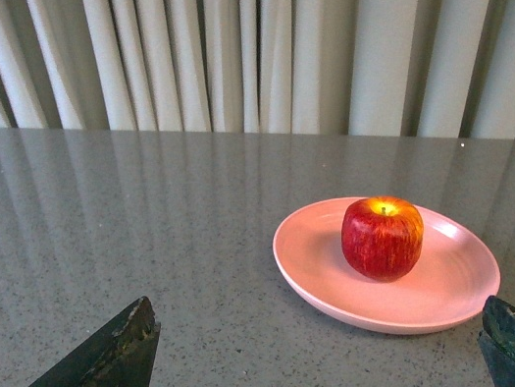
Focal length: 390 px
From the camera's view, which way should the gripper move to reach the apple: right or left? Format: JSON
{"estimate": "right"}

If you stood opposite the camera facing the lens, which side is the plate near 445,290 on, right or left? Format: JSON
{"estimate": "left"}

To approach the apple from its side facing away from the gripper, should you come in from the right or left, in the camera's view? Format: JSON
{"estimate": "right"}

